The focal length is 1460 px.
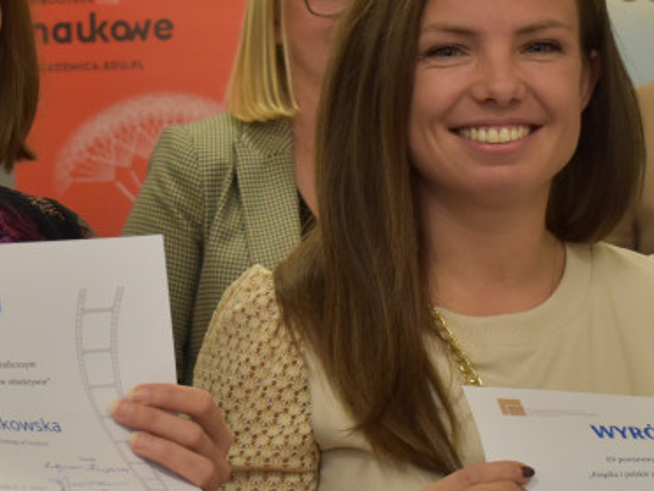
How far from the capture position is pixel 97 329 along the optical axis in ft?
4.07

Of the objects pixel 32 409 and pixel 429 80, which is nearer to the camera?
pixel 32 409

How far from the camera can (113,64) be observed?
4.16 meters

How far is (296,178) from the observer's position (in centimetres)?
271

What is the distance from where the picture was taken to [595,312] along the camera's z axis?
1680 millimetres

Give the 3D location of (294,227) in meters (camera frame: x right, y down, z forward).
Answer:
(-0.06, -0.03, 2.65)

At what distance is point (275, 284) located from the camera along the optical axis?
5.47 ft

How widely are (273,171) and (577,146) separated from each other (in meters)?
0.99

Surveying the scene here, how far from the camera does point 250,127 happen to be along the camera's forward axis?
2771 mm

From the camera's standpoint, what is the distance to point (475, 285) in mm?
1692

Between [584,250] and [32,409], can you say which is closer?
[32,409]

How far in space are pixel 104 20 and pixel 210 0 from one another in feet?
1.02

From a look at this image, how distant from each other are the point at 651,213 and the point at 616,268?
1123 millimetres

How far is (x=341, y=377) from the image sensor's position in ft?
5.14

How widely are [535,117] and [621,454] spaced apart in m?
0.40

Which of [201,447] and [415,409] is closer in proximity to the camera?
[201,447]

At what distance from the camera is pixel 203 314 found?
8.70 feet

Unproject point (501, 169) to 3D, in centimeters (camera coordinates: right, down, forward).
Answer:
(19, -8, 159)

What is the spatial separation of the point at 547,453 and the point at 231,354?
0.38 m

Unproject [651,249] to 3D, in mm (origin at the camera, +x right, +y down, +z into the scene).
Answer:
(624, 6, 2815)

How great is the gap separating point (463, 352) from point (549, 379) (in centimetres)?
10
